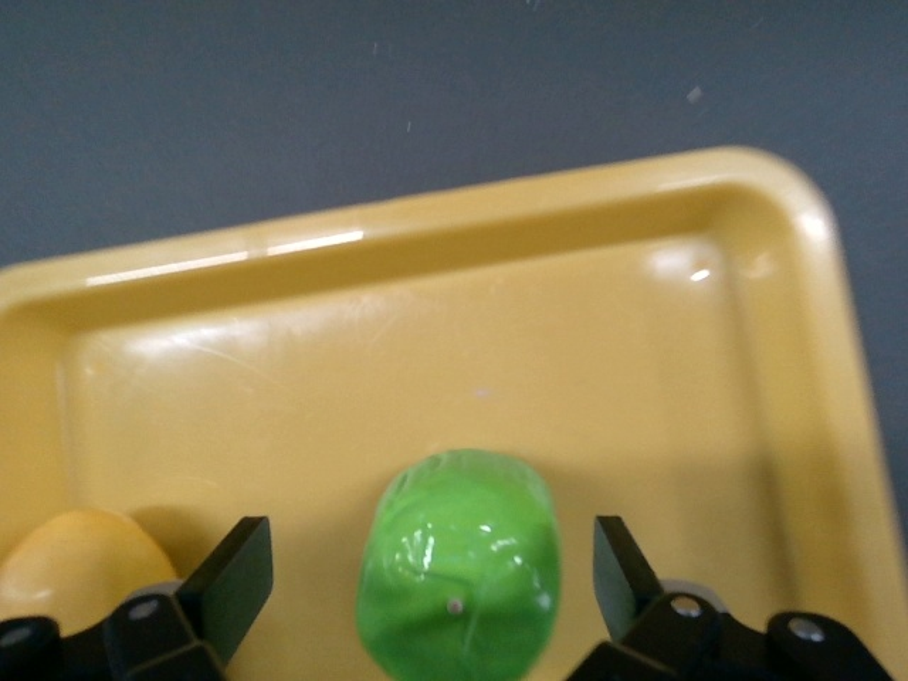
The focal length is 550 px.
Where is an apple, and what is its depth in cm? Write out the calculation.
Location: (461, 569)
Edges: (362, 565), (561, 565)
Size in the image = 561 - 362 = 199 px
True size ≈ 5.8 cm
Depth = focal length × true size / size in the image = 550 × 5.8 / 199 = 16.0 cm
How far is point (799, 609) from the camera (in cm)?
21.2
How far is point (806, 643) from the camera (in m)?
0.092
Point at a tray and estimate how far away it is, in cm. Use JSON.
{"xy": [426, 356], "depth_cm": 22.9}
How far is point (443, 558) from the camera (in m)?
0.149
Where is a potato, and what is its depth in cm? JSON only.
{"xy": [64, 561], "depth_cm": 18.4}
